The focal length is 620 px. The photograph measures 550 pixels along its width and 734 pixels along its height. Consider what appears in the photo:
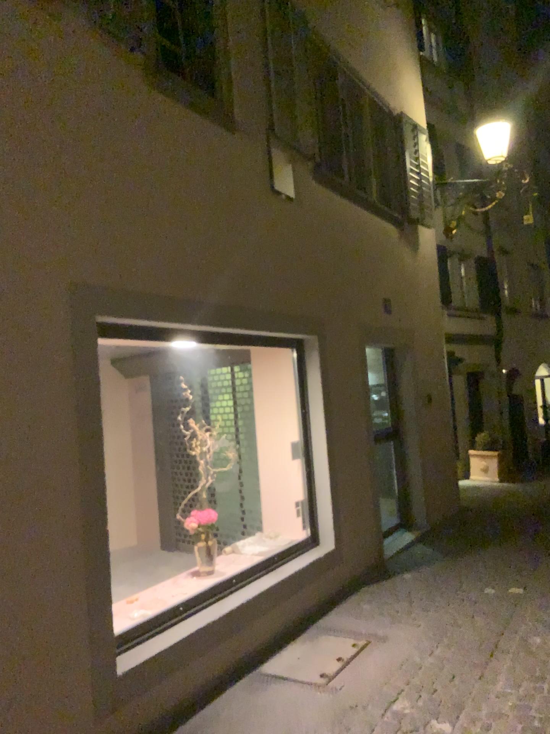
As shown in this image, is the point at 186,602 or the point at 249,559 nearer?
the point at 186,602

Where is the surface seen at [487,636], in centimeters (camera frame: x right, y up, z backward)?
(135, -176, -390)

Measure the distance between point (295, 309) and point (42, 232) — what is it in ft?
7.67

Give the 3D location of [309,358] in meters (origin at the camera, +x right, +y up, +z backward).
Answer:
(0.28, 0.00, -4.92)

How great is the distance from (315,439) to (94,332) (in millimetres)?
2344

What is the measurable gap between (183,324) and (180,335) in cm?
14

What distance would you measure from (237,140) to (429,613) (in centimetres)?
358

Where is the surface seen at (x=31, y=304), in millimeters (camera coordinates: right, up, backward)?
(-1042, 237, -2648)

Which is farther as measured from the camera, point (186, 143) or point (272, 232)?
point (272, 232)

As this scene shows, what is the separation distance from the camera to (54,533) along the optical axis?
2.66 m

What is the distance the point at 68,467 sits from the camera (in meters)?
2.75

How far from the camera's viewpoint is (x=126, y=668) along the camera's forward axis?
117 inches

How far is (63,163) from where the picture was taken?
288cm

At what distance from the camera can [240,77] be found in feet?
14.5

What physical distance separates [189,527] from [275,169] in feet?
8.94

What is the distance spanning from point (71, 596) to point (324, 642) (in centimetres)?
187

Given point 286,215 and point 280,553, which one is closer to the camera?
point 280,553

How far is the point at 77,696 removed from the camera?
8.83ft

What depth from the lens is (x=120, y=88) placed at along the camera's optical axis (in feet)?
10.8

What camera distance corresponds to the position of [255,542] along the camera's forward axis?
15.6 feet

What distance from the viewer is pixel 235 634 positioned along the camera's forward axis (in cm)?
372

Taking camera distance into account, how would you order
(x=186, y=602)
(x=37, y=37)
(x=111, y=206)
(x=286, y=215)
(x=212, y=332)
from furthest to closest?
(x=286, y=215), (x=212, y=332), (x=186, y=602), (x=111, y=206), (x=37, y=37)

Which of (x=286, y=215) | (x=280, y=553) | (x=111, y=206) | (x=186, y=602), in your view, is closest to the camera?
(x=111, y=206)
